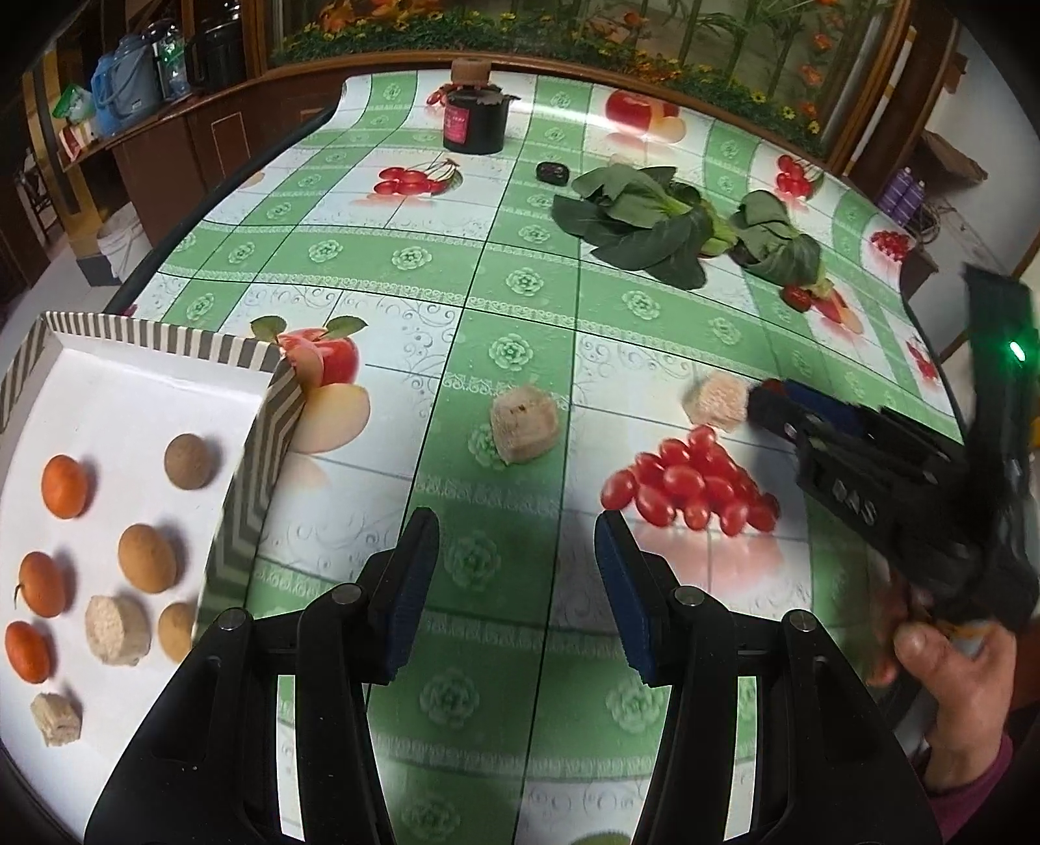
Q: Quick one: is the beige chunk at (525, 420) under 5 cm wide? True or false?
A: true
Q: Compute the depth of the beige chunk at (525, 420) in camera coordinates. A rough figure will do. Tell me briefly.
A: Close to 15 cm.
